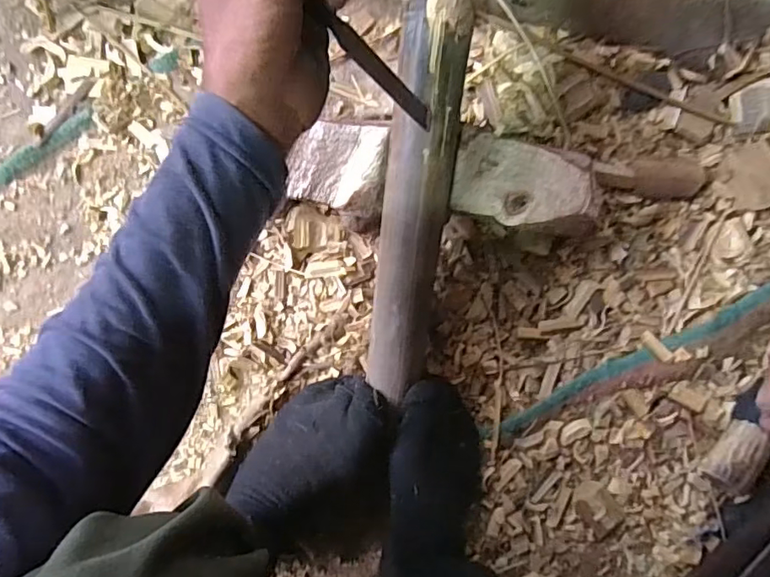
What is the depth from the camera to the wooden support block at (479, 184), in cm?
49.7
